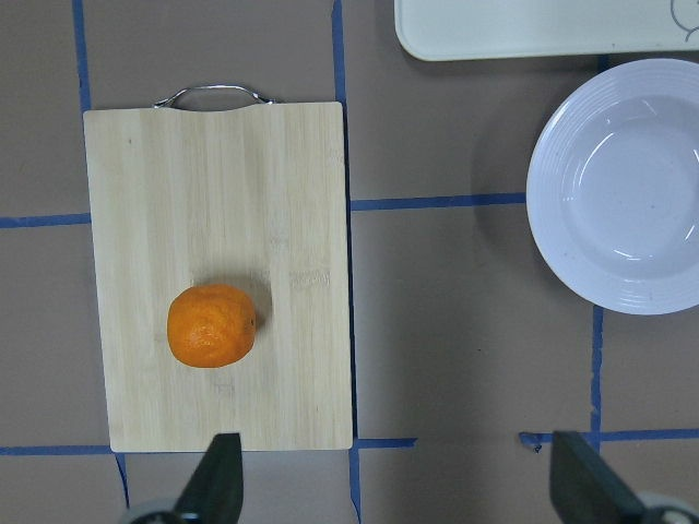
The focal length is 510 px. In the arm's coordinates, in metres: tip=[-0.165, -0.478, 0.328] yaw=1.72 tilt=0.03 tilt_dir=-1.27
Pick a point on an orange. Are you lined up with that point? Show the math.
Orange: pixel (211, 326)
Where the gripper would land: (376, 285)
Gap right in the image ~ -0.140 m
Gap up in the image ~ -0.023 m
Image right, in the arm's axes = (cos(yaw), sin(yaw)) = (cos(1.72), sin(1.72)) = (-0.149, 0.989)
Image up, in the arm's axes = (-sin(yaw), cos(yaw)) = (-0.989, -0.149)
Move = gap right * image right + gap up * image up = -0.140 * (-0.149, 0.989) + (-0.023) * (-0.989, -0.149) = (0.044, -0.135) m
Goal = tip + move = (-0.165, -0.478) + (0.044, -0.135) = (-0.121, -0.613) m
Length of the move = sqrt(0.044**2 + (-0.135)**2) = 0.142 m
Lined up (within 0.02 m)? 0.142 >= 0.02, so no
